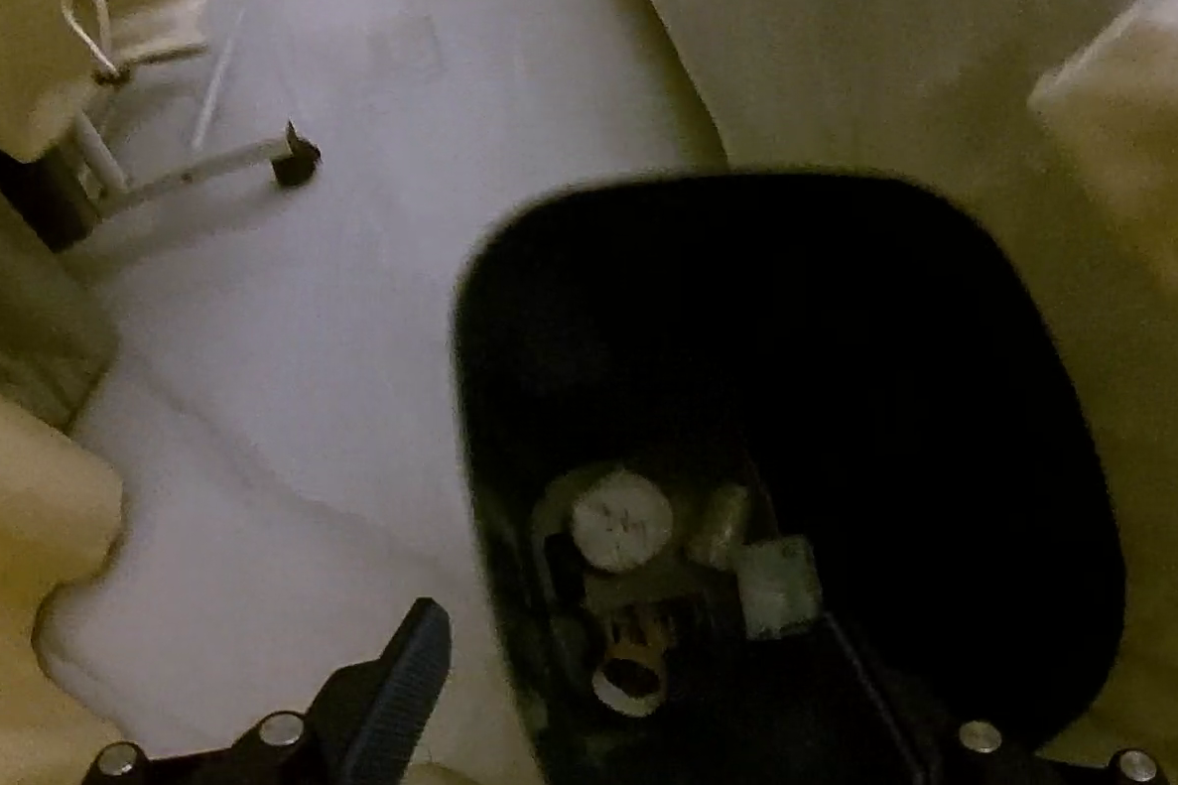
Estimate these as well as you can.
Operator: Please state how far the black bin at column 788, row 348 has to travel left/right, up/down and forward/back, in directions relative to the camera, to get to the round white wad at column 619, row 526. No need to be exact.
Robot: 9 cm to the left, 10 cm down, 10 cm forward
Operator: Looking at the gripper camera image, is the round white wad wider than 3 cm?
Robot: yes
